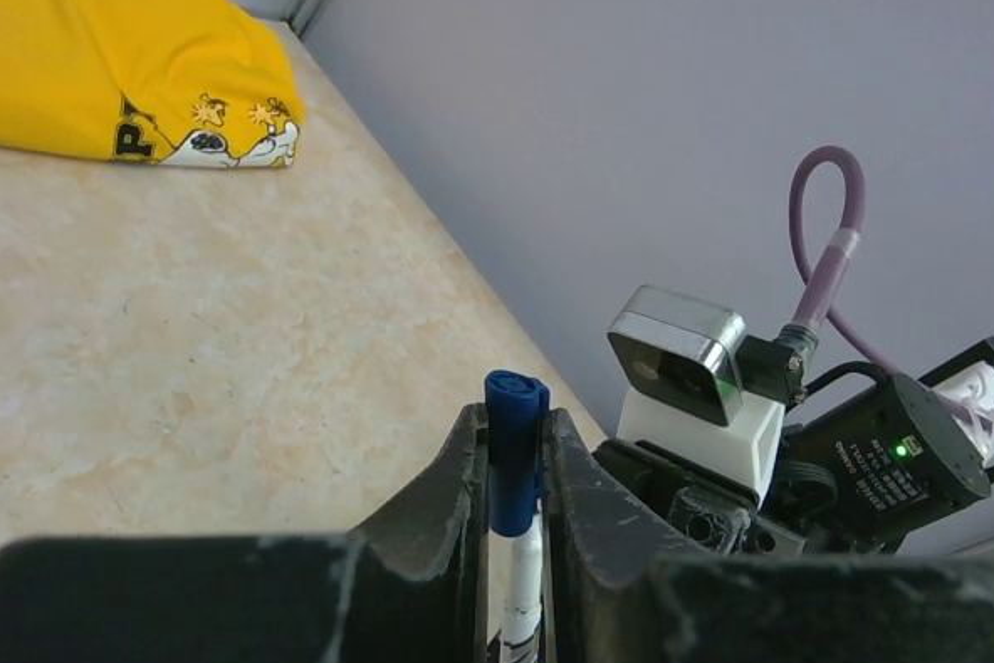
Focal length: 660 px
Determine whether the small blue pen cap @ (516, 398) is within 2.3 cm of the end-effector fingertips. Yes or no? Yes.
